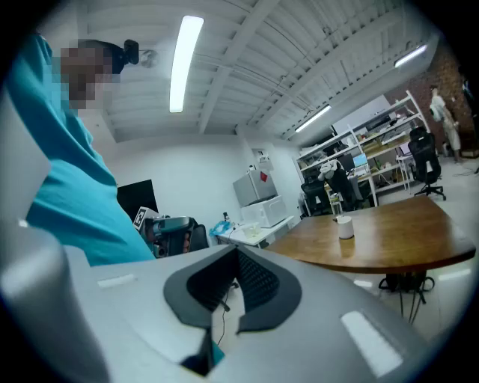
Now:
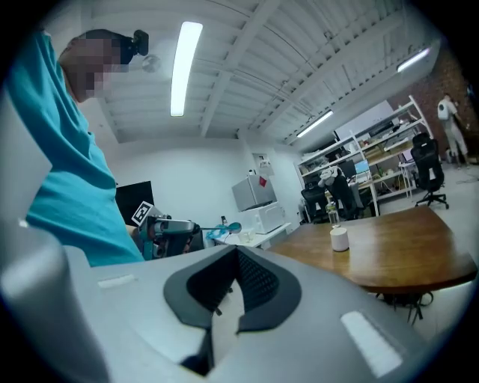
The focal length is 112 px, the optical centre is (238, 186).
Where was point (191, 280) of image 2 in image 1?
on the gripper
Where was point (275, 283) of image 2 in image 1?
on the gripper
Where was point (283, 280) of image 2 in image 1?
on the gripper
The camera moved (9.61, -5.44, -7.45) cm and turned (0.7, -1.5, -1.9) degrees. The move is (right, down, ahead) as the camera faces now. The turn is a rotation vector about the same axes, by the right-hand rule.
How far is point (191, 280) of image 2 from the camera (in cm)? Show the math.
In image 1: it moves with the camera, so can't triangulate
Depth by eye ≈ 5.4 cm
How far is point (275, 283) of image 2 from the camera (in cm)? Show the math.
In image 1: it moves with the camera, so can't triangulate
Depth by eye ≈ 5.4 cm
